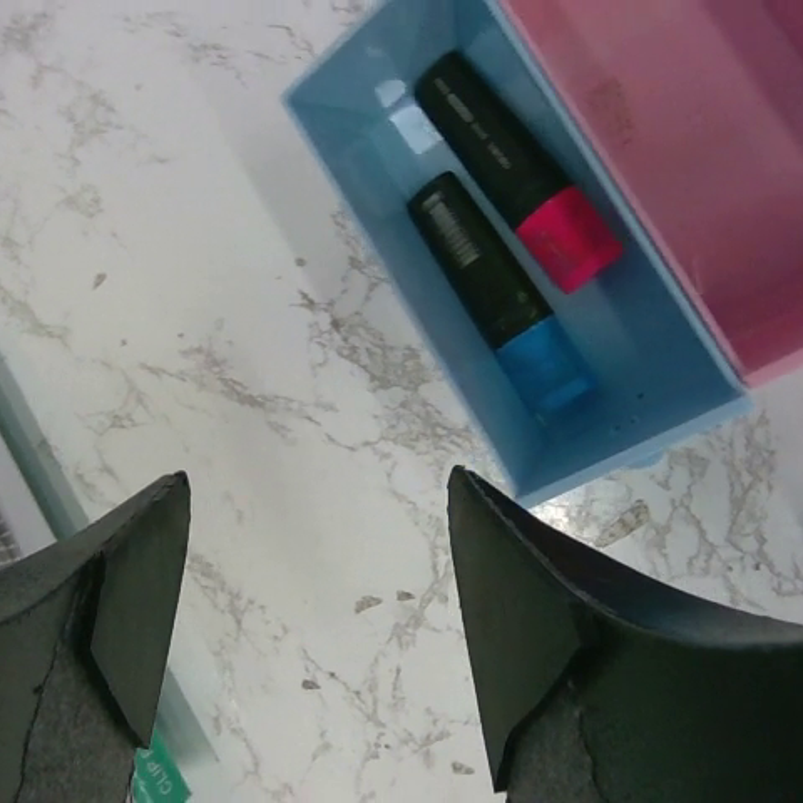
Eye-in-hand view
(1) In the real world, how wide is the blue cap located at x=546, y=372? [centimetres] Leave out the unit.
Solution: 2.6
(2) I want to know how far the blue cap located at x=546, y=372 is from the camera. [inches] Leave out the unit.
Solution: 10.1
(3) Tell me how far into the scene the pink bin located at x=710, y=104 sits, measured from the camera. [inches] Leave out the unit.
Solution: 9.2
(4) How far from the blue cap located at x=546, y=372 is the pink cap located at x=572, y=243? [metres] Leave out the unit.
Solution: 0.050
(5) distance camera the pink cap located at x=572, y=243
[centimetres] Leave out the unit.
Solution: 24.5
